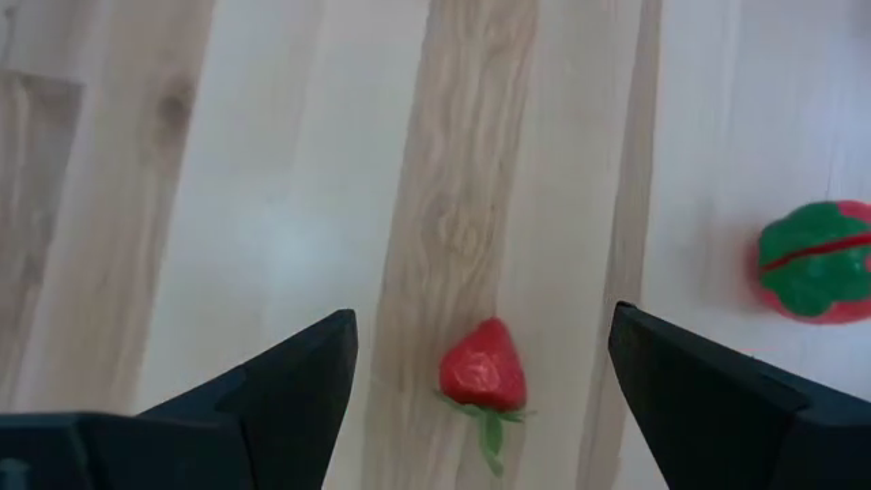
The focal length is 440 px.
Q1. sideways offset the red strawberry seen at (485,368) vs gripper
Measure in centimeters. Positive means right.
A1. 0.5

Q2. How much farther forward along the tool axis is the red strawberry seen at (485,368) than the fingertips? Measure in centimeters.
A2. 3.1

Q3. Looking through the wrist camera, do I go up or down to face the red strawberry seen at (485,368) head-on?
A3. down

